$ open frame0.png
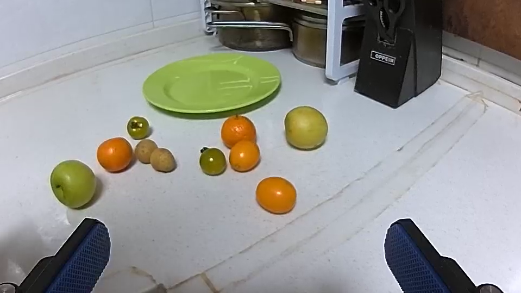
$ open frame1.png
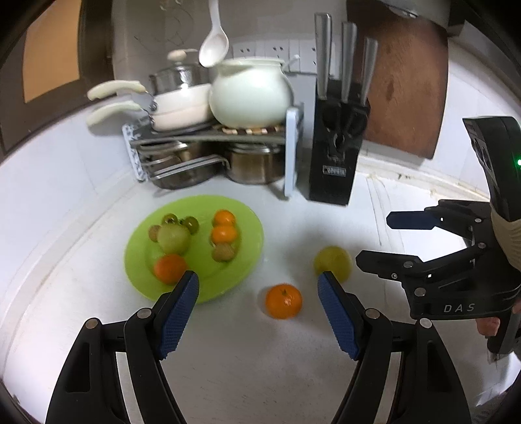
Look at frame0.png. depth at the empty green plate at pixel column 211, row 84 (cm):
54.6
